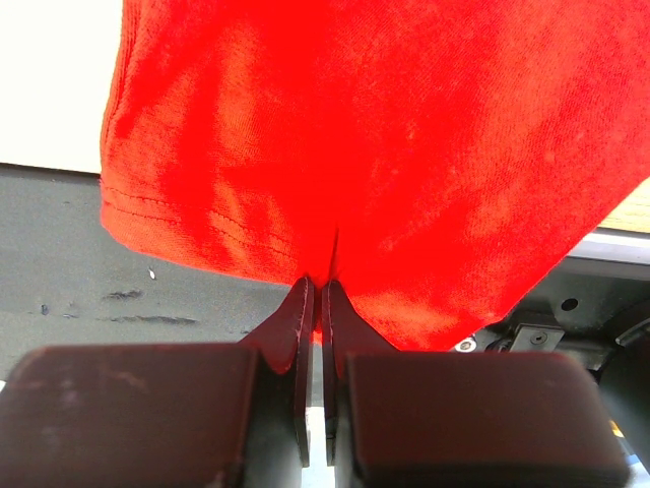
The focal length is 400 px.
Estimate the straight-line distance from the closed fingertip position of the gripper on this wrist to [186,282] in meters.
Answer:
0.055

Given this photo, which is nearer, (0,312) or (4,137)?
(4,137)

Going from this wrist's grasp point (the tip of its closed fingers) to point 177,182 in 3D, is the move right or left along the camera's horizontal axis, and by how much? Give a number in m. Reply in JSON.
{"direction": "left", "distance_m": 0.045}

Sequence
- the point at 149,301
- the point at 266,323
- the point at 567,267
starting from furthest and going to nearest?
the point at 149,301 → the point at 567,267 → the point at 266,323

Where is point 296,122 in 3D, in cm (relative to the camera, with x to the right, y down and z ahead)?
(-0.9, -3.7, 12.2)

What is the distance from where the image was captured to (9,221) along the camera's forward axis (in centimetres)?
14.7

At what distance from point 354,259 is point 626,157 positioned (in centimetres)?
9.2

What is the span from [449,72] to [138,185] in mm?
102

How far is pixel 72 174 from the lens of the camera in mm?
138

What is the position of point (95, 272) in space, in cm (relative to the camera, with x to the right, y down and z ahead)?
(-9.3, 1.2, 15.8)

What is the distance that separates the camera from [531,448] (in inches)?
1.17

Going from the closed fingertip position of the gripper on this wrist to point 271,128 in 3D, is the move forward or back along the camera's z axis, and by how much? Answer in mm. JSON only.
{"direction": "back", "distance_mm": 27}

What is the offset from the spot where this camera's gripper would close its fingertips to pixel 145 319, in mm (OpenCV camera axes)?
(-75, 15, 21)

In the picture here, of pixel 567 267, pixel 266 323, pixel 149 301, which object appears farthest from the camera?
pixel 149 301

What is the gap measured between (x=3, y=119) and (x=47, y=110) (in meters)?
0.016

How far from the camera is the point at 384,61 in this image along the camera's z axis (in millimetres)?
113

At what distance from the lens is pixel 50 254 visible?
15.4 cm

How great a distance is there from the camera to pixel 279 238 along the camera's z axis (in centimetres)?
13.5

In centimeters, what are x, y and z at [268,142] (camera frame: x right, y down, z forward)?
(-1.8, -3.1, 12.4)

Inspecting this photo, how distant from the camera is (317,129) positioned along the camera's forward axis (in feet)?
0.402

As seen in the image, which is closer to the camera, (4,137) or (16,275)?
(4,137)

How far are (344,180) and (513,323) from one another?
0.304 feet

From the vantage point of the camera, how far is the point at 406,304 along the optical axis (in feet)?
0.473

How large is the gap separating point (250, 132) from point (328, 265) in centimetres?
5.0

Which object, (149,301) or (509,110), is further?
(149,301)

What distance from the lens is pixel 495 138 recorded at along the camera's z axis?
4.83 inches
